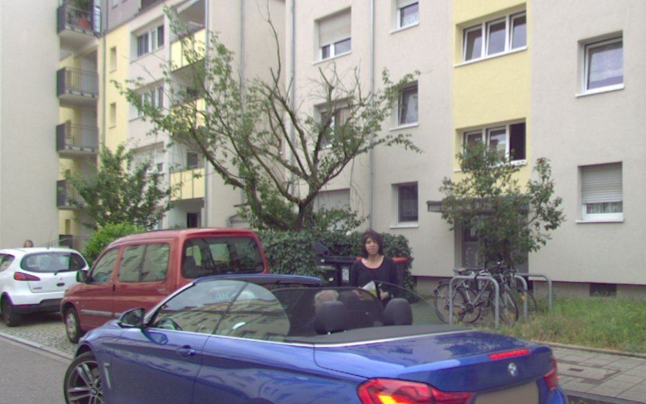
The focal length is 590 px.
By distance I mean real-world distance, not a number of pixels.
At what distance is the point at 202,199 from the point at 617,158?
682 inches

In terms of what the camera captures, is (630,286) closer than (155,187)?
Yes

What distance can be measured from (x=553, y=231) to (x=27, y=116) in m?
27.8

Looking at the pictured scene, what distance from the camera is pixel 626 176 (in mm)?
11815

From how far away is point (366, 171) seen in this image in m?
17.7

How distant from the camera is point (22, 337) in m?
11.2

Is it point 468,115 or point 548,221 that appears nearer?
point 548,221

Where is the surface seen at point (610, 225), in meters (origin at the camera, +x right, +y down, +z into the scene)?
(6.17, 0.47, 12.02)

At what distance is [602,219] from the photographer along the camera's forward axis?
12.4 m

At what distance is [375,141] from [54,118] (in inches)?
852

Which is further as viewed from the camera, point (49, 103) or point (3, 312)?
point (49, 103)

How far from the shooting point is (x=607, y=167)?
1236 centimetres

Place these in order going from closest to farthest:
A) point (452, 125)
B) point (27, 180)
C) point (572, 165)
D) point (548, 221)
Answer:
point (548, 221), point (572, 165), point (452, 125), point (27, 180)

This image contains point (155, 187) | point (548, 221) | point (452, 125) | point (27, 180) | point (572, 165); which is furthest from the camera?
point (27, 180)

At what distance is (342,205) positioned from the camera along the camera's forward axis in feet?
61.3

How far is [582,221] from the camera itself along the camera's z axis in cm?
1243

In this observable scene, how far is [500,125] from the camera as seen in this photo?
14.5 m

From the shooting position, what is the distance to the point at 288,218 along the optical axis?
643 inches

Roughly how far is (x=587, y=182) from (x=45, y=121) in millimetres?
28182

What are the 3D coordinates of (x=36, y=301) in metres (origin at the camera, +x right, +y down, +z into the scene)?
(-5.52, 1.91, 12.32)

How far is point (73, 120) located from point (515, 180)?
98.8ft

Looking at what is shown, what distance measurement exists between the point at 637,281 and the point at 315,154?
8.45 m

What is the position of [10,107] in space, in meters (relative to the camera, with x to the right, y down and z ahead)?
(-14.99, -4.38, 31.48)
